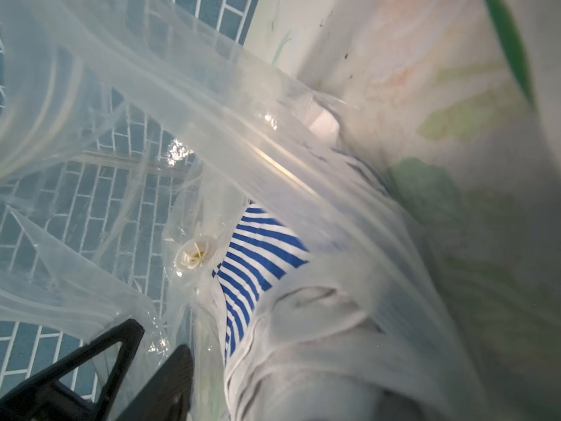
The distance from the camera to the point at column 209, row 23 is 46.8 centimetres.
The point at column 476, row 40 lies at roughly 10.9 centimetres from the camera.
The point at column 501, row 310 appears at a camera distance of 9.1 centimetres.
